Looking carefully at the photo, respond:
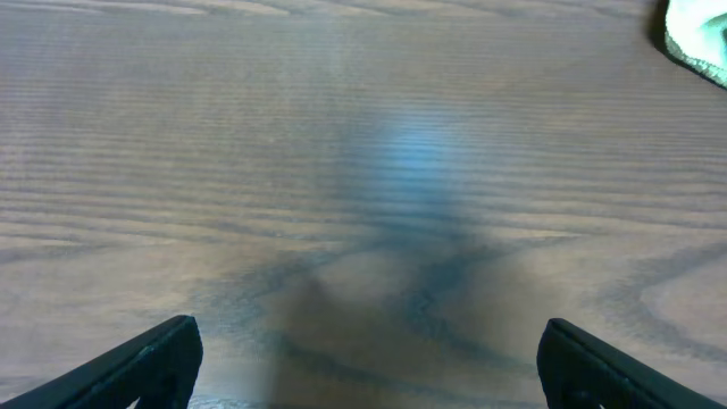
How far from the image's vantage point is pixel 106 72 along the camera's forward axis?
0.799 feet

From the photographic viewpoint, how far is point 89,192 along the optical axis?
0.205 meters

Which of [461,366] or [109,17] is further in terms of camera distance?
[109,17]

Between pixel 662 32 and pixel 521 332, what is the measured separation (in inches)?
10.34

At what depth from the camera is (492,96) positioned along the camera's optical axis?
0.801ft

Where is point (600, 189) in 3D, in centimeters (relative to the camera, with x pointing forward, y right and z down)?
(21.6, 13.8, -0.9)

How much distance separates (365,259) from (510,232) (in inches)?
3.21

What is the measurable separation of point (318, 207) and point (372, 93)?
0.088 metres

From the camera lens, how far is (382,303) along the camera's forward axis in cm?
18.4

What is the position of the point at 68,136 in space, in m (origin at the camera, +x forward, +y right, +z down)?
(0.221, -0.180, -0.041)

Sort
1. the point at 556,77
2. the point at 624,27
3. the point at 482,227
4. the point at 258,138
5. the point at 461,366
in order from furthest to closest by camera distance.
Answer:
the point at 624,27 → the point at 556,77 → the point at 258,138 → the point at 482,227 → the point at 461,366

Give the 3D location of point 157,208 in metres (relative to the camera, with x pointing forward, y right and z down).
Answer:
(0.202, -0.115, 0.002)

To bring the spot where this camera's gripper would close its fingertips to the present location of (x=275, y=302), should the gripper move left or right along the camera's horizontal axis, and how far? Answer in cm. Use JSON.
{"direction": "left", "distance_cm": 4.4}

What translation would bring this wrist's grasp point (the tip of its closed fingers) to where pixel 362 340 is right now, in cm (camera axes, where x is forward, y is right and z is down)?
(8.1, -0.1, 3.1)

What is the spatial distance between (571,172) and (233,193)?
0.199 m

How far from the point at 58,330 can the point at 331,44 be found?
8.99 inches

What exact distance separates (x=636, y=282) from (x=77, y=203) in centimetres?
30.5

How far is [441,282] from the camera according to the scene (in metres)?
0.189

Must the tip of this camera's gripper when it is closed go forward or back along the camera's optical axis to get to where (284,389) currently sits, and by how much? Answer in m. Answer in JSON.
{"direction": "forward", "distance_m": 0.071}

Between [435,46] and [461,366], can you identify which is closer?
[461,366]

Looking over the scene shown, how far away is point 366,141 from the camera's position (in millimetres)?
226

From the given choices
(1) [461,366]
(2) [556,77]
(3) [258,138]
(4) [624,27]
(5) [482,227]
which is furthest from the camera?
(4) [624,27]

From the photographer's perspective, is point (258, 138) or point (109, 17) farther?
point (109, 17)

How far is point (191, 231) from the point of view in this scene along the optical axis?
0.197 m

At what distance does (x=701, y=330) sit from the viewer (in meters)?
0.183

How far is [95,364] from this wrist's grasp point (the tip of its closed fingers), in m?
0.056

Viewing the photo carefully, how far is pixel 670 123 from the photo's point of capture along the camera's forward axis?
9.41 inches
